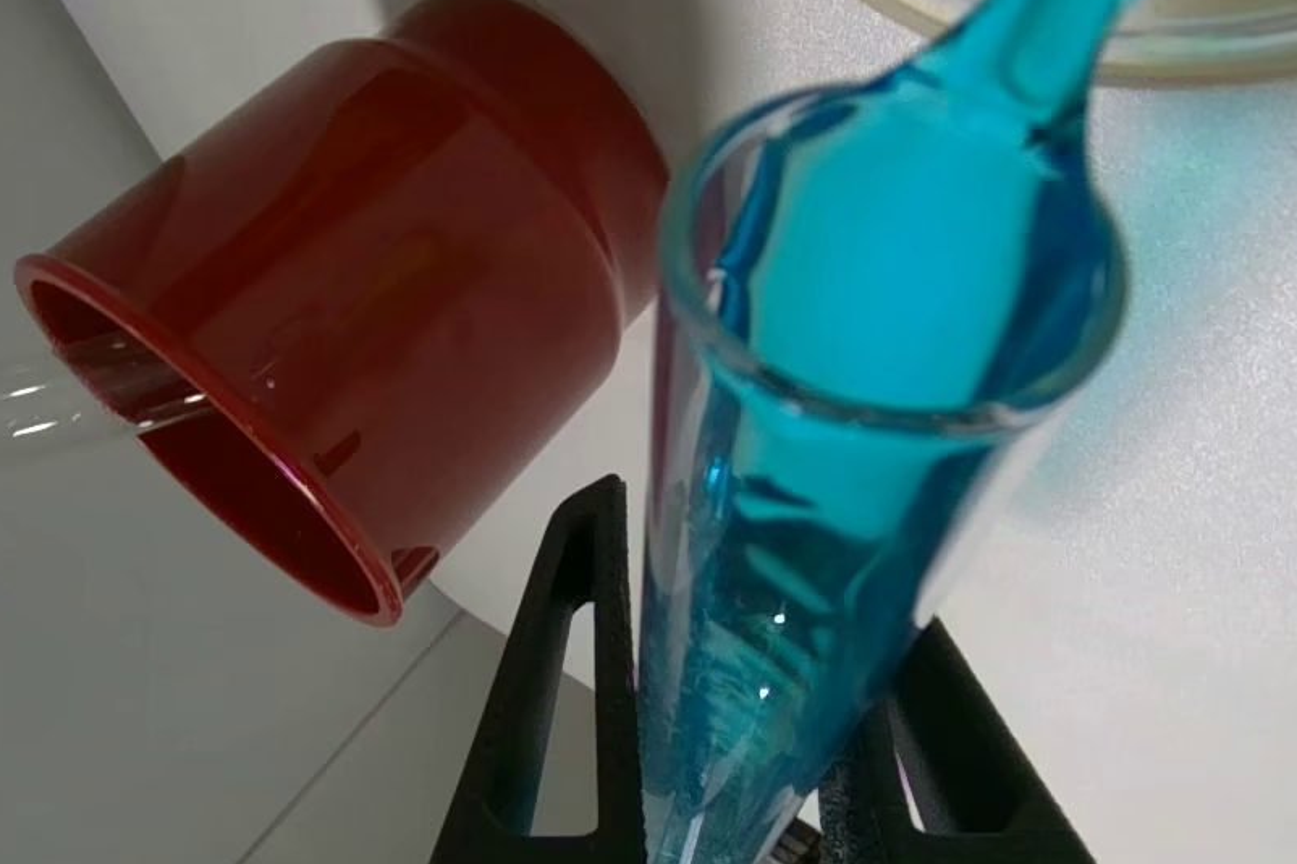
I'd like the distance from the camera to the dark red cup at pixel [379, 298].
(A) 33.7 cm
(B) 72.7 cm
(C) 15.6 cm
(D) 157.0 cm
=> C
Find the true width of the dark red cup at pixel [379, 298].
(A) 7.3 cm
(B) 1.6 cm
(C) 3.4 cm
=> A
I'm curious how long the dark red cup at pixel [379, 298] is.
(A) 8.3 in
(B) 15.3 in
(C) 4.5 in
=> C
